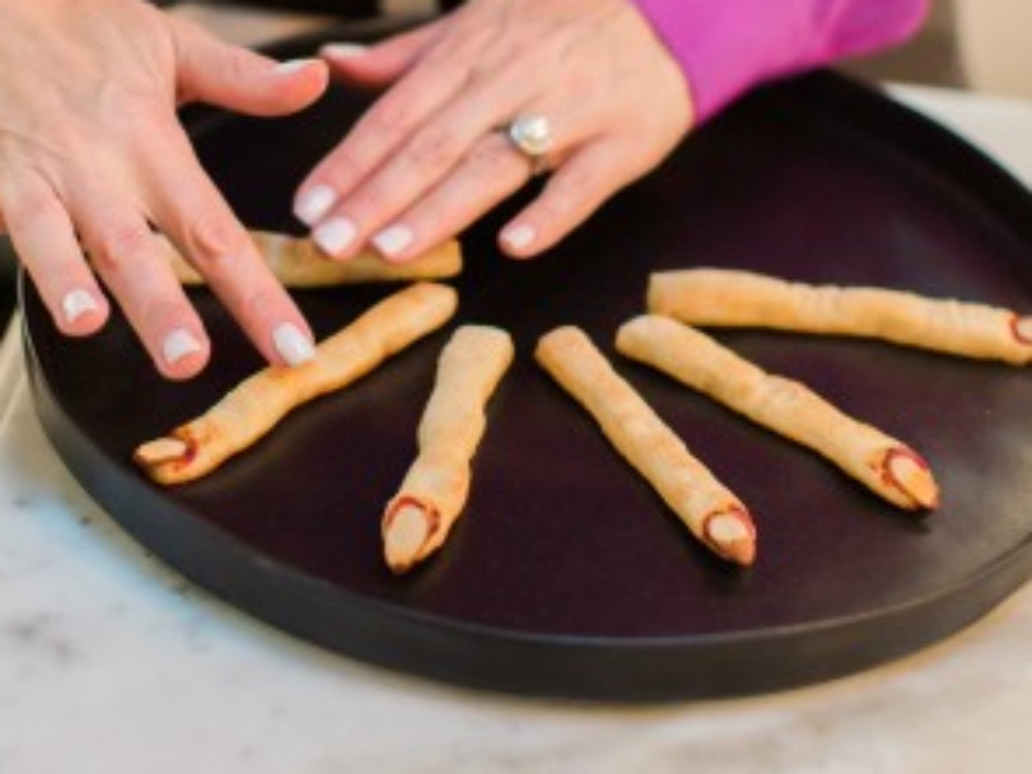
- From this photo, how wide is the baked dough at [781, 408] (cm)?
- 1.6 cm.
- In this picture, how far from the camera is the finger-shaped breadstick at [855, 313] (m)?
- 1.206 m.
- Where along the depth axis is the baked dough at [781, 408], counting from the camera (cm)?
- 115.9 cm.
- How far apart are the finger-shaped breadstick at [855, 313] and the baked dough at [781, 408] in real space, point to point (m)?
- 0.059 m.
